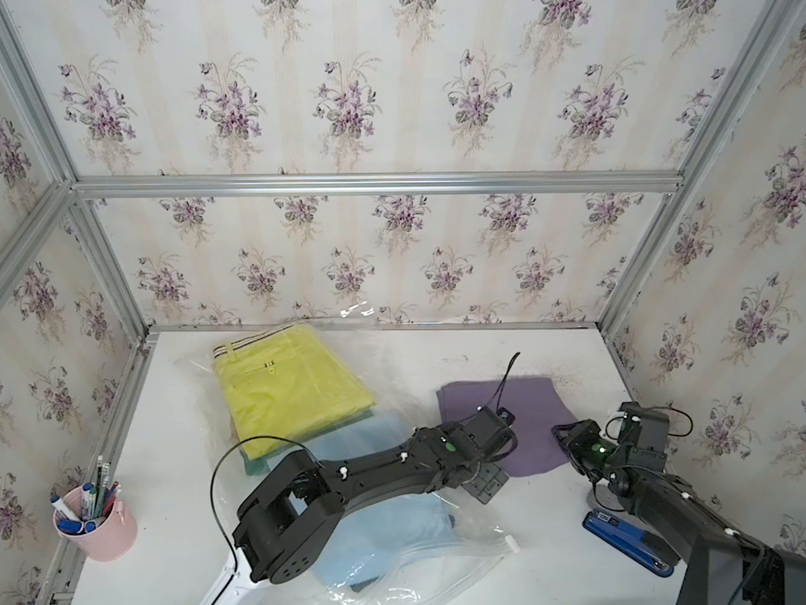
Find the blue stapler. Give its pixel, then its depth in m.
(629, 542), 0.871 m
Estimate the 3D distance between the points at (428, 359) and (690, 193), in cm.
62.1
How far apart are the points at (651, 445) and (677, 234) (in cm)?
56.7
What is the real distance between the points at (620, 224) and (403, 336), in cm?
54.3
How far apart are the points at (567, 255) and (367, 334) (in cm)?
50.1
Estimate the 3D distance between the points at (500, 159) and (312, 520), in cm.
80.1
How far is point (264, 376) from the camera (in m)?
1.02
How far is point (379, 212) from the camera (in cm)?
104.9
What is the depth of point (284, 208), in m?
1.03
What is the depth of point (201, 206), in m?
1.02
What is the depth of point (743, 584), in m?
0.47
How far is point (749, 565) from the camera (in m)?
0.47
